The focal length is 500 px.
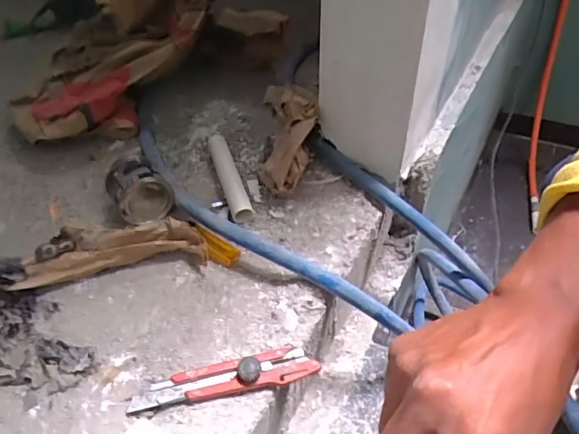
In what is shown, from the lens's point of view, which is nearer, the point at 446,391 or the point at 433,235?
the point at 446,391

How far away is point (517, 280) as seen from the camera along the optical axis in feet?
0.972

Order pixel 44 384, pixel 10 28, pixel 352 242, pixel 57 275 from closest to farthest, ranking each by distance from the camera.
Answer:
1. pixel 44 384
2. pixel 57 275
3. pixel 352 242
4. pixel 10 28

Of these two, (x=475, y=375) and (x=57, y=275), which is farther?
(x=57, y=275)

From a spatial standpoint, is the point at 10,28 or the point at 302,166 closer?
the point at 302,166

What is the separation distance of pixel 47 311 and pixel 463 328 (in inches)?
16.38

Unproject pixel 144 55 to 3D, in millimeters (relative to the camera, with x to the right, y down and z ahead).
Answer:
(-205, -228, 697)

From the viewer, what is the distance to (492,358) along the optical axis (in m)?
0.257

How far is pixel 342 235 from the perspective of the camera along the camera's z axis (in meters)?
0.591

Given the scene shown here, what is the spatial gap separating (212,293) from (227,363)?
3.83 inches

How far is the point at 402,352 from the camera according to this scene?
27.4cm

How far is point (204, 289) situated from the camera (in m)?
0.534

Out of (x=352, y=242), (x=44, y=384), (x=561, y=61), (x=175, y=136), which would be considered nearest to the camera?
(x=44, y=384)

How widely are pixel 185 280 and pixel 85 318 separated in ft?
0.347

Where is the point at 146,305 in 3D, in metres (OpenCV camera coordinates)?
(-0.148, 0.092, 0.513)

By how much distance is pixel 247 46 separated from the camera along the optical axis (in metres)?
0.802

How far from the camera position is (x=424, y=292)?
3.091 feet

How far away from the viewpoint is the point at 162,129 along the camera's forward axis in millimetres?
738

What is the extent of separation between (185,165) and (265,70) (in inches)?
10.10

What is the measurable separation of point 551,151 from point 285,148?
134.0cm

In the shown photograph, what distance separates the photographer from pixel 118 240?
529 mm

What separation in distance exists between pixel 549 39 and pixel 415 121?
42.94 inches

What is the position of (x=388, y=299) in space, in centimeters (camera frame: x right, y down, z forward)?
(14.0, 11.7, 70.5)
